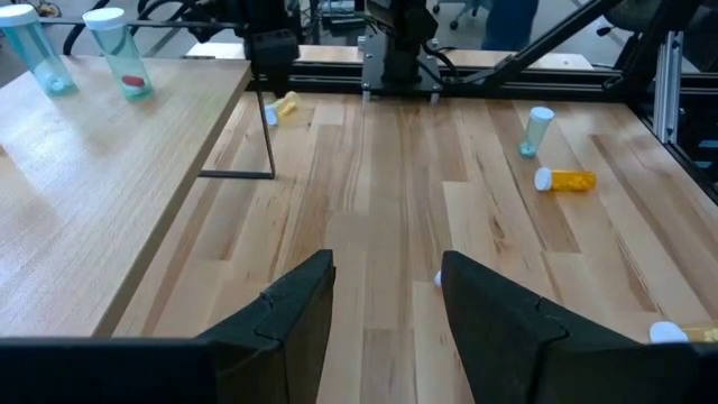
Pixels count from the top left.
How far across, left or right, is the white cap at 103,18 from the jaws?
Something like 190 millimetres left.
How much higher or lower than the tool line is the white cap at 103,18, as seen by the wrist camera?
About 92 millimetres up.
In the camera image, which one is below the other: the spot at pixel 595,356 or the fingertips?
The spot at pixel 595,356 appears below the fingertips in the camera image.
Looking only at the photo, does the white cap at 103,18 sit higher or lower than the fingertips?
In the photo, the white cap at 103,18 appears higher than the fingertips.
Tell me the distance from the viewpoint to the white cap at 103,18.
The depth is 250 millimetres.
